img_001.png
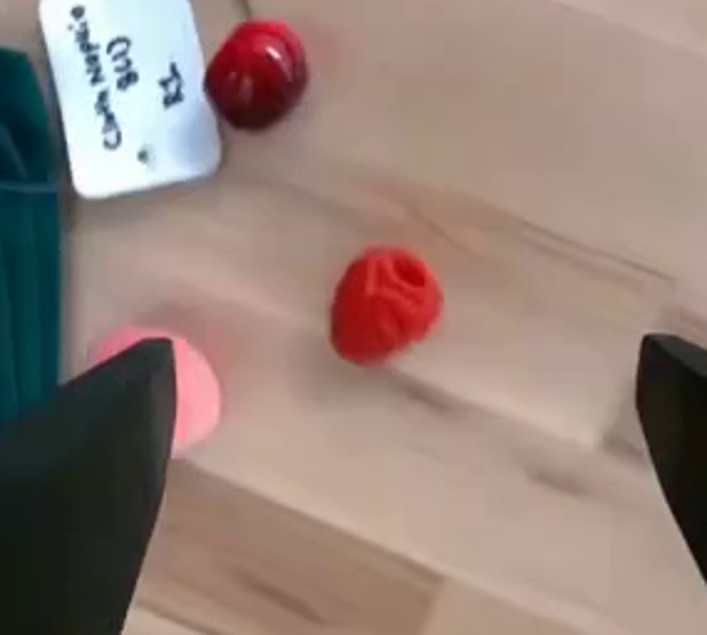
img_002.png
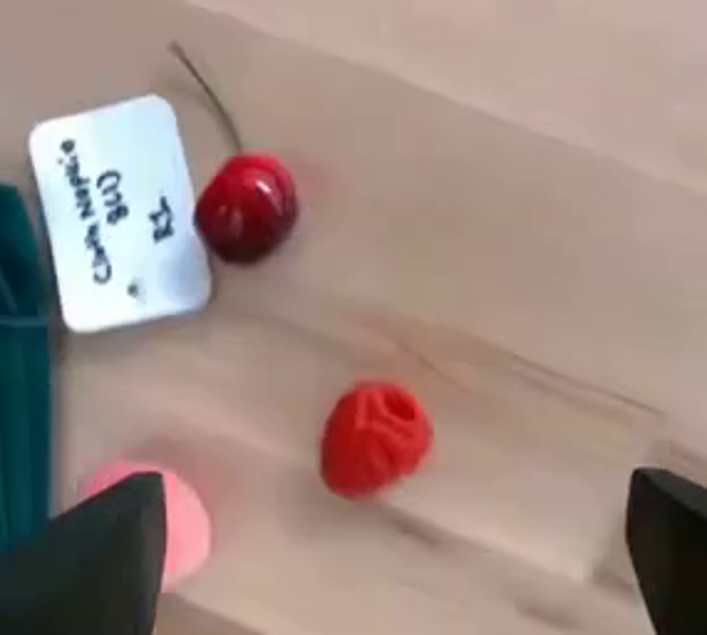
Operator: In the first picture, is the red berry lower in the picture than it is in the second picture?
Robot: no
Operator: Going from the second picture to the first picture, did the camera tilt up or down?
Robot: down
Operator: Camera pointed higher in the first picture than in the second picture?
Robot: no
